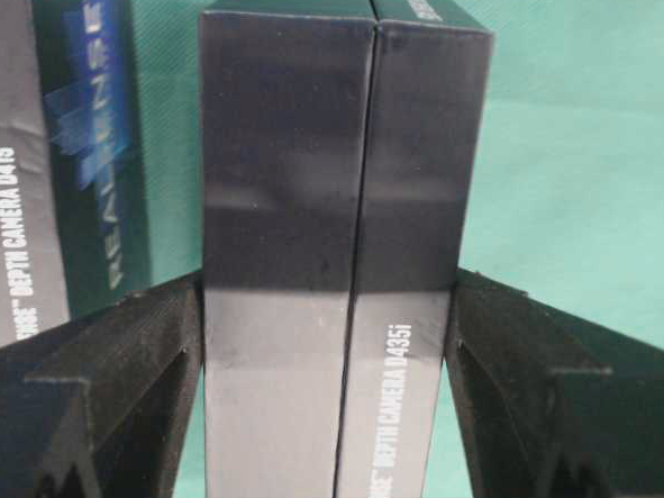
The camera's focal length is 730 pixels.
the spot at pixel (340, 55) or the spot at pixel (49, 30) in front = The spot at pixel (340, 55).
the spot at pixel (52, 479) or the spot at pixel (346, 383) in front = The spot at pixel (52, 479).
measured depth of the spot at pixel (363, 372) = 15.3 centimetres.
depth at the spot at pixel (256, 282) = 14.5 centimetres.
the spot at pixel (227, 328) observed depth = 14.9 centimetres.
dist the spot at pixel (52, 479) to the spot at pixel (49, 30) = 12.1 centimetres.
